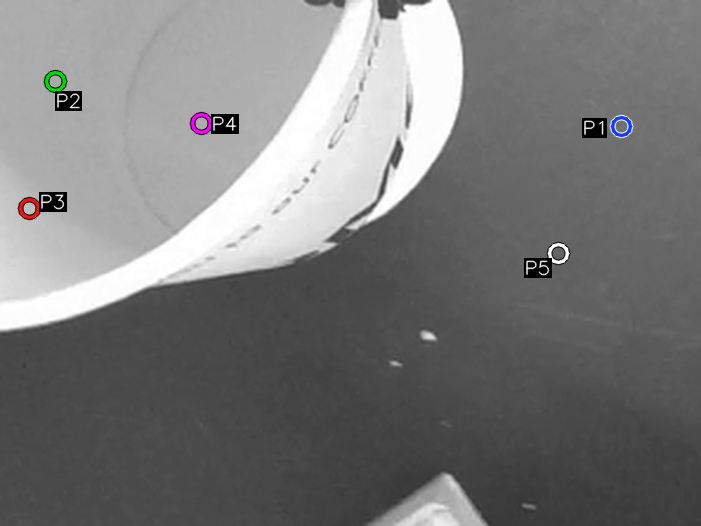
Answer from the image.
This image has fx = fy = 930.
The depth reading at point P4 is 192 mm.
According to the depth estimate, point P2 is 172 mm from the camera.
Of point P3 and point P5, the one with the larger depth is point P5.
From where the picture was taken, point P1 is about 348 mm away.
